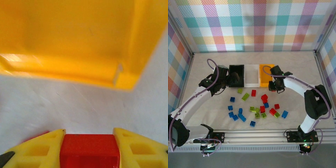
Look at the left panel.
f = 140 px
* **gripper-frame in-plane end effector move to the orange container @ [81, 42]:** Left 1cm, up 5cm.
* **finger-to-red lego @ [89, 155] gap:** 3cm.
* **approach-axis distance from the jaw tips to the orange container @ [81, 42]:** 7cm.
